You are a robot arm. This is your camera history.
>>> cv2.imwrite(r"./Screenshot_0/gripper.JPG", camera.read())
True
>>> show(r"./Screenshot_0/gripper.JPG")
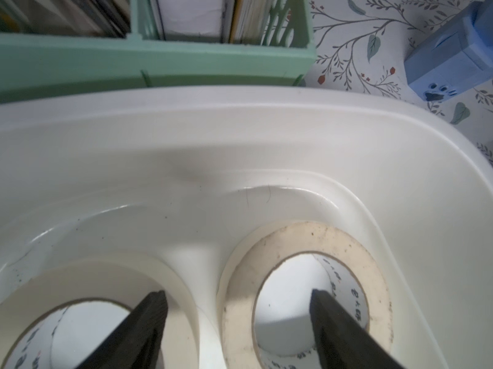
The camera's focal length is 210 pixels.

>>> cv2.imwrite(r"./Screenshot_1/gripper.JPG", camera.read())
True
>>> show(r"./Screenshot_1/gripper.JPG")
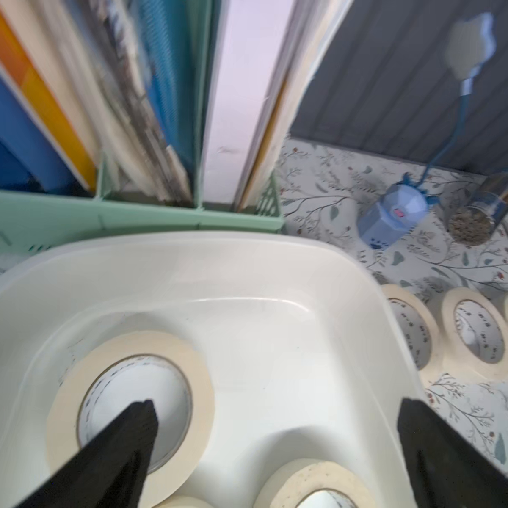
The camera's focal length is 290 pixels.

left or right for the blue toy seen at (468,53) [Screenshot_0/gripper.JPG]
right
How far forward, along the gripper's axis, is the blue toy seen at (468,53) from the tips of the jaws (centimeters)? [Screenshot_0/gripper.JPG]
around 13.8 centimeters
